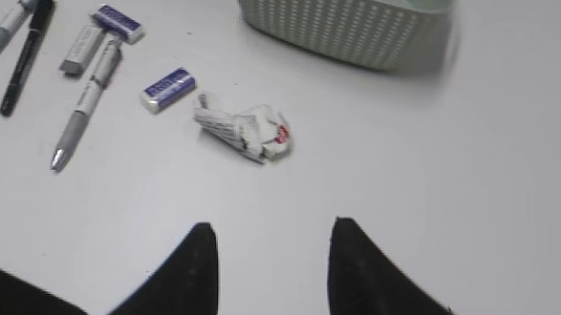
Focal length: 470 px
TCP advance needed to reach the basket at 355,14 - 12.3 inches
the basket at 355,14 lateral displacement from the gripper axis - Right 2.9 inches
